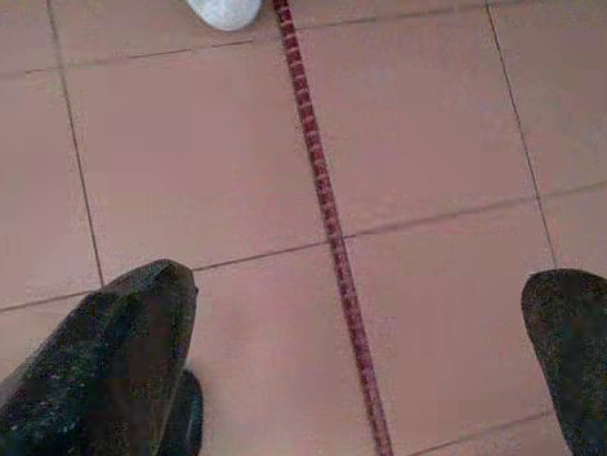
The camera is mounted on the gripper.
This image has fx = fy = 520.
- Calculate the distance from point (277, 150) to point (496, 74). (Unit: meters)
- 0.355 m
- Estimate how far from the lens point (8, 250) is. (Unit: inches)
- 25.6 in
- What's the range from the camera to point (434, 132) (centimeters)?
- 75.3 cm
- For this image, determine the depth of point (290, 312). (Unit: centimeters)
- 68.7 cm
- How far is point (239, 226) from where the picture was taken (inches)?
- 27.4 in
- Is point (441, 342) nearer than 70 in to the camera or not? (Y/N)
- Y
